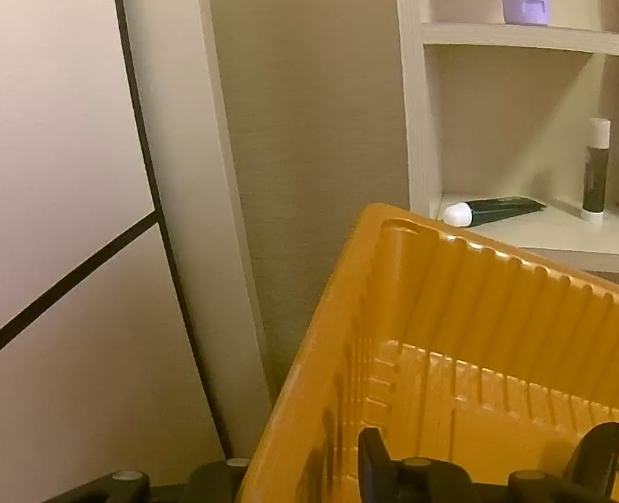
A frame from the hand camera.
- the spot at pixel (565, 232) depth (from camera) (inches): 12.1
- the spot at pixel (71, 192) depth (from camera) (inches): 12.5
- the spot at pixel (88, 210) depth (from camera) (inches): 13.1
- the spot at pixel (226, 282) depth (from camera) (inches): 17.1
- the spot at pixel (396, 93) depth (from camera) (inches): 15.0
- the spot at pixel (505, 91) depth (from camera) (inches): 13.4
